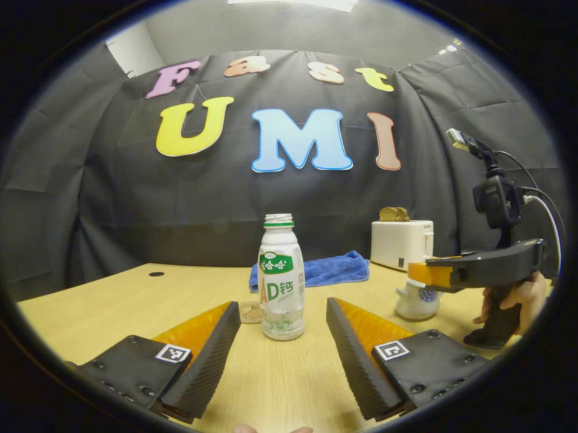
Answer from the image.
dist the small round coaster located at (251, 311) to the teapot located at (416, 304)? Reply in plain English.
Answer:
In the real scene, the small round coaster located at (251, 311) and the teapot located at (416, 304) are separated by 31 cm, point to point.
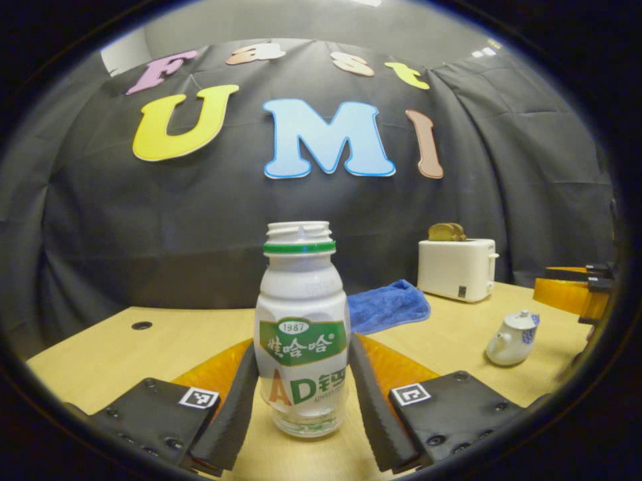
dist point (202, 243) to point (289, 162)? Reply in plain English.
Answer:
In the real scene, point (202, 243) and point (289, 162) are separated by 33 cm, point to point.
